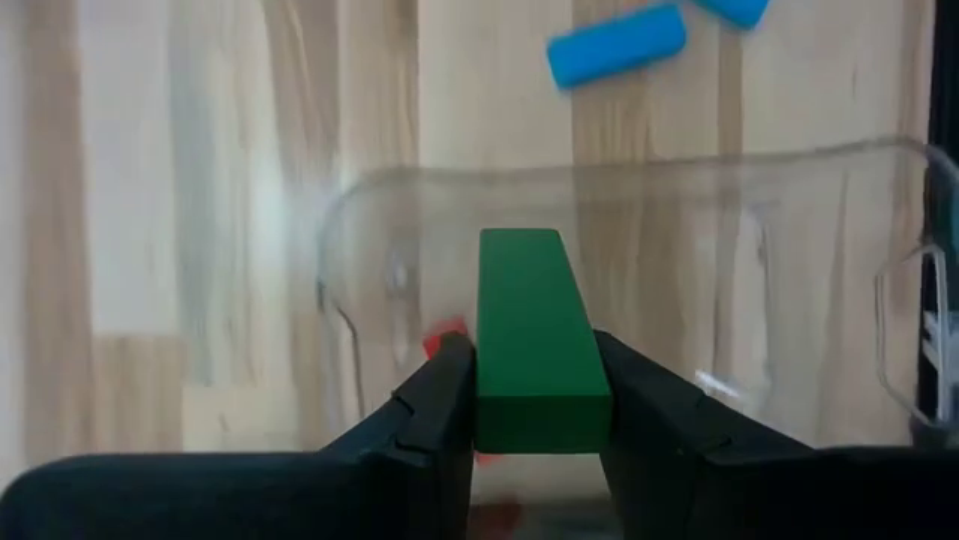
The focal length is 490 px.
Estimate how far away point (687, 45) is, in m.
0.283
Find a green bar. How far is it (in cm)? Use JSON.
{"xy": [534, 300], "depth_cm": 11.2}
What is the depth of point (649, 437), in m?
0.072
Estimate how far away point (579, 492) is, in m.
0.290
